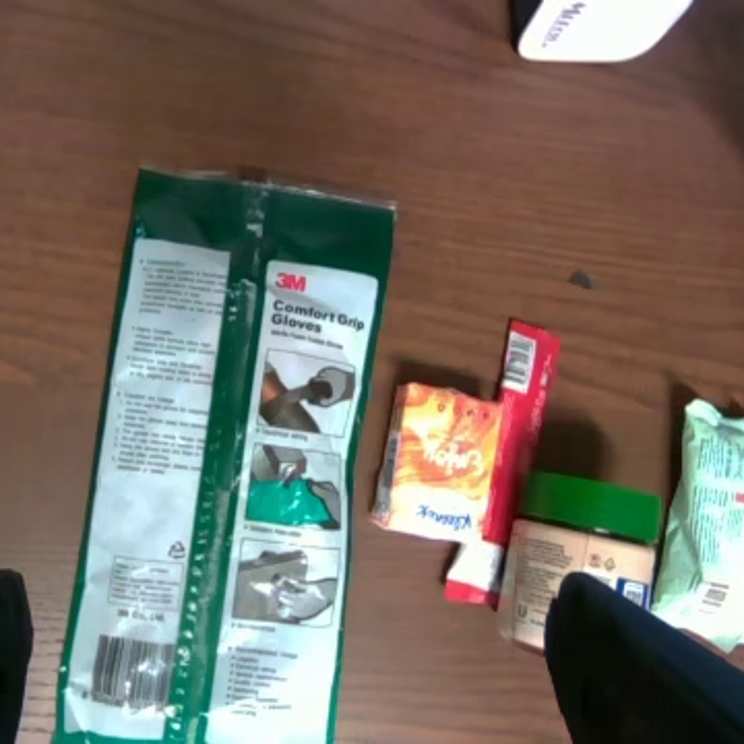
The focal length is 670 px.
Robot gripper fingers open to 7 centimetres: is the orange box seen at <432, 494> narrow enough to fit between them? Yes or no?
Yes
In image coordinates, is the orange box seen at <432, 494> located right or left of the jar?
left
